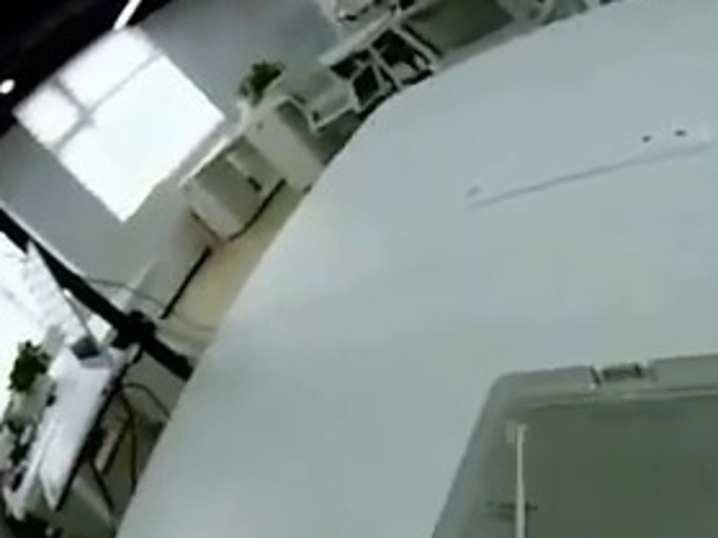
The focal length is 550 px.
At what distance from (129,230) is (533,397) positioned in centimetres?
518.6

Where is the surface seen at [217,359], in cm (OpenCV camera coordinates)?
(-21.6, 12.3, 79.8)

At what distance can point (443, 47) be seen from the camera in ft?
6.56

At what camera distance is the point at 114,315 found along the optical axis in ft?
3.14

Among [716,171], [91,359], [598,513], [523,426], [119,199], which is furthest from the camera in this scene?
[119,199]

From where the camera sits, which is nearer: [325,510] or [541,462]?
[541,462]

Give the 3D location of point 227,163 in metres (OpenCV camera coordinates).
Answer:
(-1.248, -1.012, 4.951)

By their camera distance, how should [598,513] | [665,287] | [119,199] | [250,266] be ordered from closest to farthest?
1. [598,513]
2. [665,287]
3. [250,266]
4. [119,199]

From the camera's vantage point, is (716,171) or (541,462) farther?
(716,171)

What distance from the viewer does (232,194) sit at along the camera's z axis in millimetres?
4938

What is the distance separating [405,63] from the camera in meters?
3.77

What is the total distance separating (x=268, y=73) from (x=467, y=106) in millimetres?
3680

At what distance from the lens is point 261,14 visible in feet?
19.72

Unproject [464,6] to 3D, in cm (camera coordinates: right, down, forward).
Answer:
(30.4, -97.5, 181.2)

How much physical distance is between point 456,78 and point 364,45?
2.67 metres

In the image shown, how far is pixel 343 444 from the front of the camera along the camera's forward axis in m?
0.43

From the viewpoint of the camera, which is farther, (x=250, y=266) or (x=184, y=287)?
(x=184, y=287)

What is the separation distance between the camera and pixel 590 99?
59.0 cm

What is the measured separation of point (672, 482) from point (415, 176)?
595mm

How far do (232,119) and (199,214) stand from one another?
1.23 m

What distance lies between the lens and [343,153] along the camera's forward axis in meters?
1.15

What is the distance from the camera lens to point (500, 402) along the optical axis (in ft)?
0.98

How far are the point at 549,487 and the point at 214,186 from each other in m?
4.89
